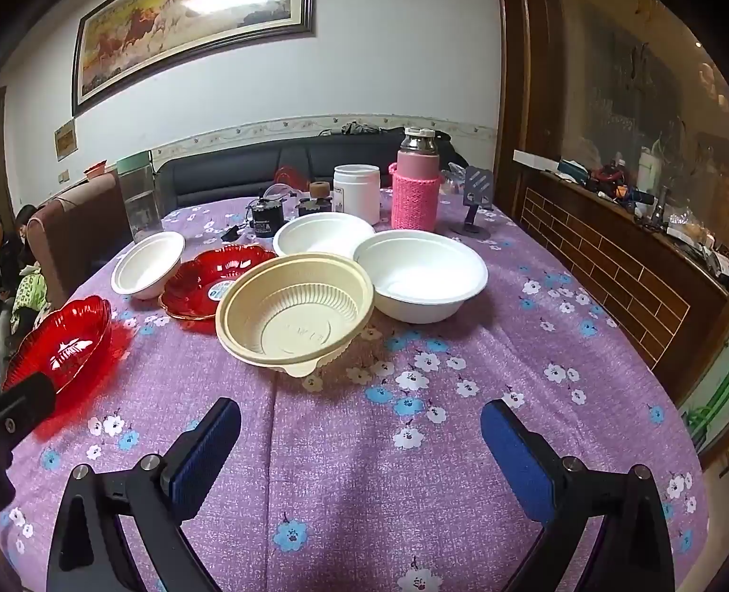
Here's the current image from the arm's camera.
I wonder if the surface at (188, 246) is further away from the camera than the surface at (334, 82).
no
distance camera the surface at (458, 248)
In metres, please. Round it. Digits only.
0.34
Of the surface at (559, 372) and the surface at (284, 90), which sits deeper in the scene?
surface at (284, 90)
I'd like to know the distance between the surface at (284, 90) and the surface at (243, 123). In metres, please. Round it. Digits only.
0.32
